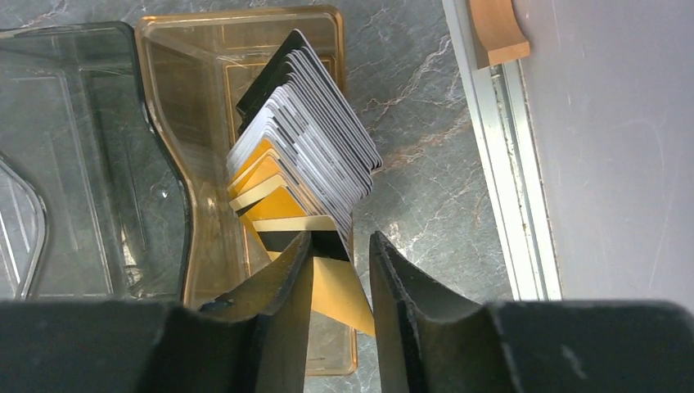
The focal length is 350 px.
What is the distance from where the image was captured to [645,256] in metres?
0.17

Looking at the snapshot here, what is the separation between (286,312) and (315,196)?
0.213 ft

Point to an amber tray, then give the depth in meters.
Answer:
[245,33], 0.153 meters

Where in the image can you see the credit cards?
(303, 139)

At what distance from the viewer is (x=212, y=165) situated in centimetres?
18.5

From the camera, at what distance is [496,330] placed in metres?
0.03

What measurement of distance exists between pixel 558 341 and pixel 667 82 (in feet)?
0.50

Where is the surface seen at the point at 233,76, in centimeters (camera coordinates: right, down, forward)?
(-6.2, -6.8, 19.8)

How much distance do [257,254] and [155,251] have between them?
69 millimetres

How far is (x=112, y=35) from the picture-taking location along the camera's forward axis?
195 millimetres

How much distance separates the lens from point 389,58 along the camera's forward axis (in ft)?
0.64

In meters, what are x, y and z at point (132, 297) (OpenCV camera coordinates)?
(-0.143, 0.067, 0.236)

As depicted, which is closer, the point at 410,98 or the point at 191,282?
the point at 191,282

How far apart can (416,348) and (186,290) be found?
5.83 inches

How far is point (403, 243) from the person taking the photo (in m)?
0.22

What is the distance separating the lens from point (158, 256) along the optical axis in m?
0.23

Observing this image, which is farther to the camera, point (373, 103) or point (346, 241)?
point (373, 103)

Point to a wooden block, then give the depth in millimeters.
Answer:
(495, 29), 219 millimeters

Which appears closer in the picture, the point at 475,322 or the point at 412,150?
the point at 475,322

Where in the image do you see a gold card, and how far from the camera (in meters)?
[344,286], 0.143 meters

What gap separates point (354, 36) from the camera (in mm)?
192
